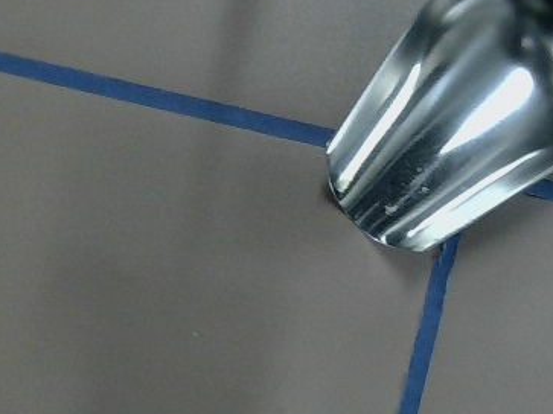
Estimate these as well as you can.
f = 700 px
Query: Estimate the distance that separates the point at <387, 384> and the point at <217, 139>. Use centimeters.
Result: 15.0
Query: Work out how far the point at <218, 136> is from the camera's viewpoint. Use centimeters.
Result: 36.2
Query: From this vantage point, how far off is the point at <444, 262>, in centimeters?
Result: 34.7
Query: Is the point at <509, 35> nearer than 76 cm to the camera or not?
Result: yes
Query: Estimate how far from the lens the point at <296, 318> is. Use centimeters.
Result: 35.0
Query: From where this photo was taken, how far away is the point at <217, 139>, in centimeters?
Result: 36.2
